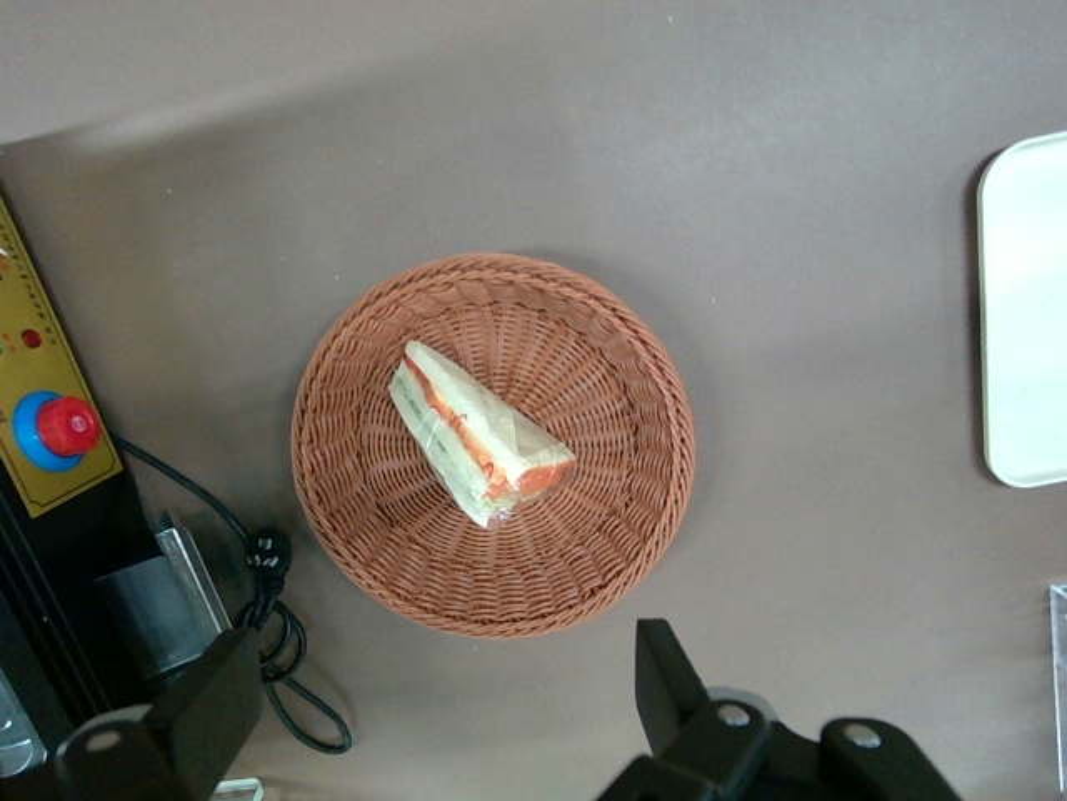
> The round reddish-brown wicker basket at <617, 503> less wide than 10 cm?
no
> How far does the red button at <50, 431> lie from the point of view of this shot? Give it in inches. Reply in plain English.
The distance between the lens and the red button at <50, 431> is 17.0 in.
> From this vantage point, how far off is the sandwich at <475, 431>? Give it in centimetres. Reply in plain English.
The sandwich at <475, 431> lies at roughly 43.5 cm from the camera.
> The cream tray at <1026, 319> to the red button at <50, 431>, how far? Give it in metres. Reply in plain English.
The cream tray at <1026, 319> and the red button at <50, 431> are 0.708 m apart.
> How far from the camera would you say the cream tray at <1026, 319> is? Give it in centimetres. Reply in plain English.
From where the picture was taken, the cream tray at <1026, 319> is about 49.1 cm away.
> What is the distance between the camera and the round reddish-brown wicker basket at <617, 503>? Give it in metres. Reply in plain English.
In camera coordinates, the round reddish-brown wicker basket at <617, 503> has a depth of 0.498 m.
